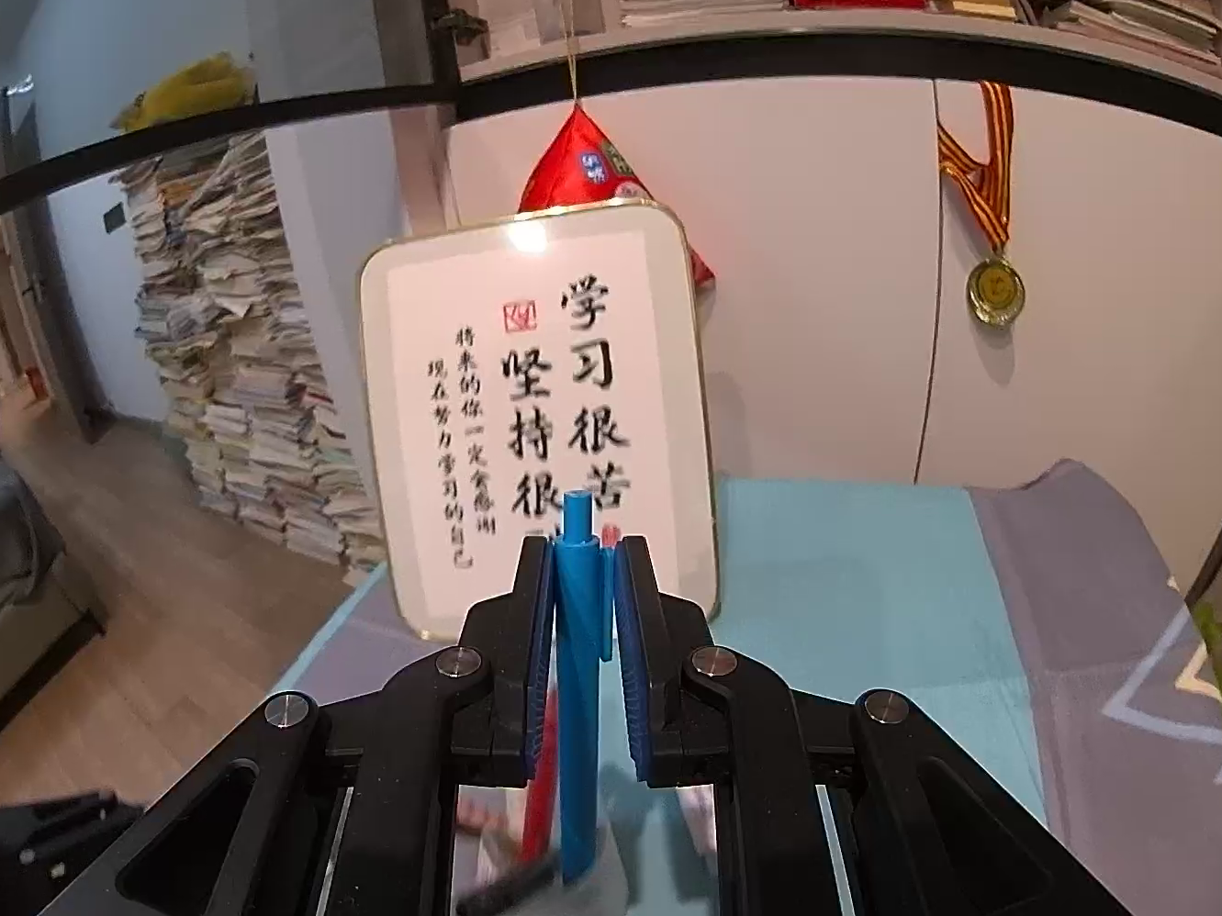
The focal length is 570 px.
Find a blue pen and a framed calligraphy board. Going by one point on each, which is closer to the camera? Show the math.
Blue pen: pixel (585, 639), depth ≈ 10.9 cm
Framed calligraphy board: pixel (529, 349), depth ≈ 30.4 cm
Compare the depths: 10.9 < 30.4
Closer to the camera: blue pen
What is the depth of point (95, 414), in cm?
245.7
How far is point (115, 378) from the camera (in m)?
2.15
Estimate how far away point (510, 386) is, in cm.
30.6
